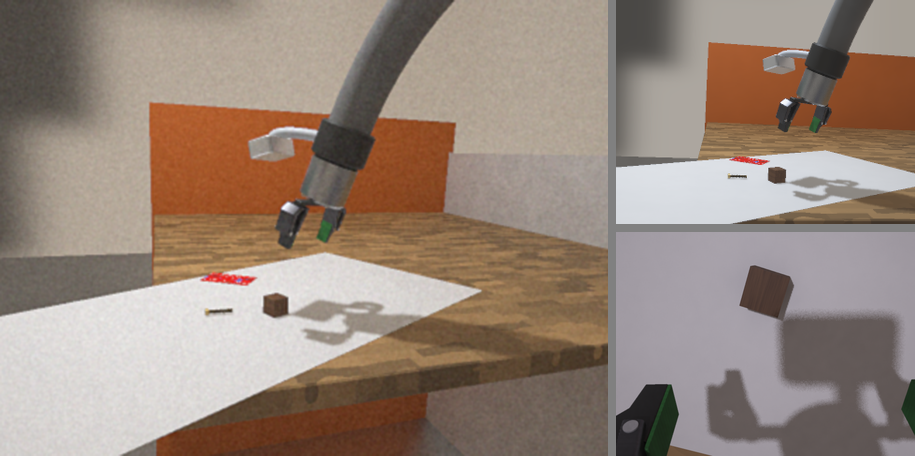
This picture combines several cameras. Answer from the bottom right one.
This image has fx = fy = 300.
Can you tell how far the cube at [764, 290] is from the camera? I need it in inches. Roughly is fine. 7 inches
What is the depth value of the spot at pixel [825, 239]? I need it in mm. 195 millimeters
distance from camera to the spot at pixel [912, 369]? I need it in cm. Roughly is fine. 21 centimeters
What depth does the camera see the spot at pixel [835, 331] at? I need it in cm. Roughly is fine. 21 centimeters
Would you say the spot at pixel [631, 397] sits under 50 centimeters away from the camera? yes
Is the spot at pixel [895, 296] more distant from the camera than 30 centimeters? no
